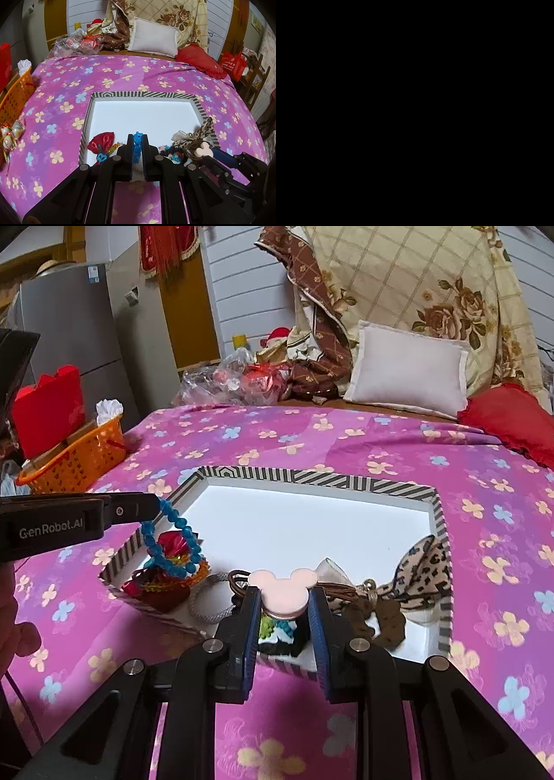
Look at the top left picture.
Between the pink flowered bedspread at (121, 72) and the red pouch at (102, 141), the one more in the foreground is the red pouch.
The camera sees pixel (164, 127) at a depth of 272 mm.
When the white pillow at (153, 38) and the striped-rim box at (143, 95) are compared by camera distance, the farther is the white pillow.
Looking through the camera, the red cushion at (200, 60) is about 584 mm away.
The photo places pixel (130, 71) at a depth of 432 mm.
